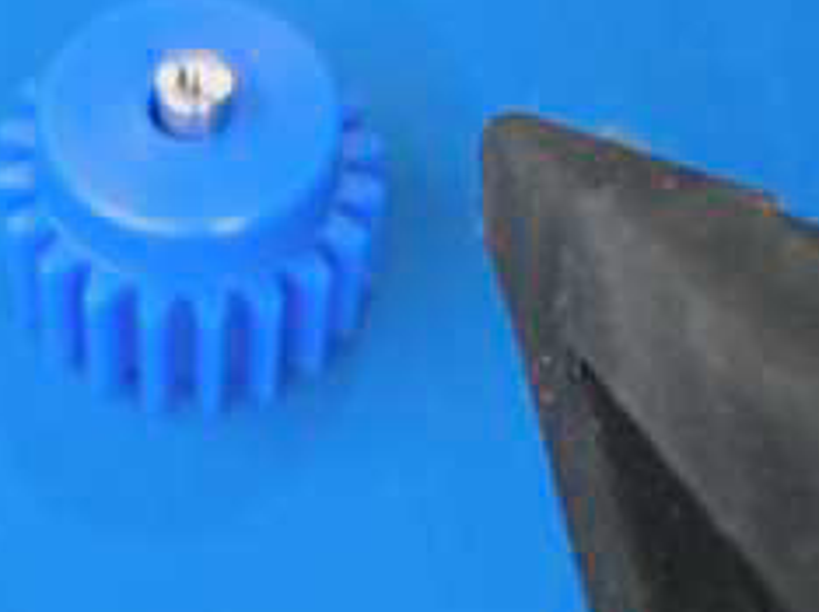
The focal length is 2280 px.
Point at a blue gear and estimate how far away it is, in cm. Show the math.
Location: (190, 267)
Opposite edges: (1, 202), (383, 202)
Size in pixels = 383 - 1 = 382 px
True size ≈ 6.2 cm
Distance from the camera = focal length × true size / size in pixels = 2280 × 6.2 / 382 = 37.0 cm
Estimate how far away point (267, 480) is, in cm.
36.7
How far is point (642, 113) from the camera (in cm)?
41.1
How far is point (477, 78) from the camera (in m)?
0.416
